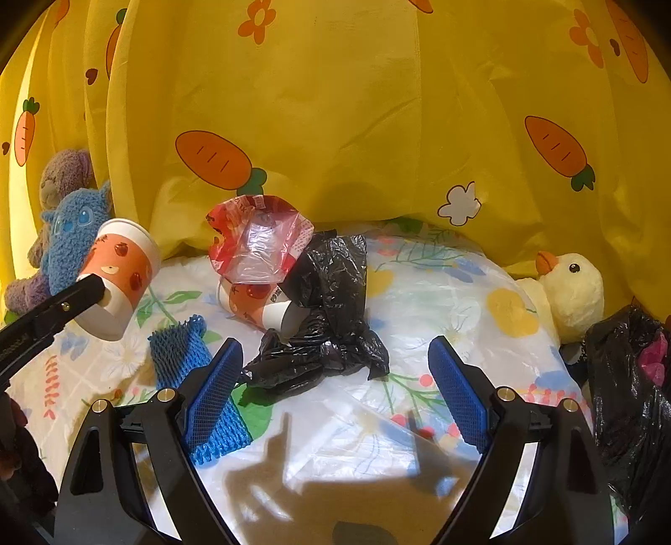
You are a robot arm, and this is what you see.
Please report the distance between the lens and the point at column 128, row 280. Around 14.7 cm.
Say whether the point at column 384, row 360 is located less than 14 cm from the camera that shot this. No.
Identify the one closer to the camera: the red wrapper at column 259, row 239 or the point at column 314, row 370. The point at column 314, row 370.
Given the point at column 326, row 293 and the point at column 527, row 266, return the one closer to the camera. The point at column 326, row 293.
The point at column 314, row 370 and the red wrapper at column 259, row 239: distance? Around 12.5 cm.
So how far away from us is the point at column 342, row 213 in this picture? Around 34.5 cm.
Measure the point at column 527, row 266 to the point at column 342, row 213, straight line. Around 36.8 cm.
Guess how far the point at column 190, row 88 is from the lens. Around 26.3 cm.
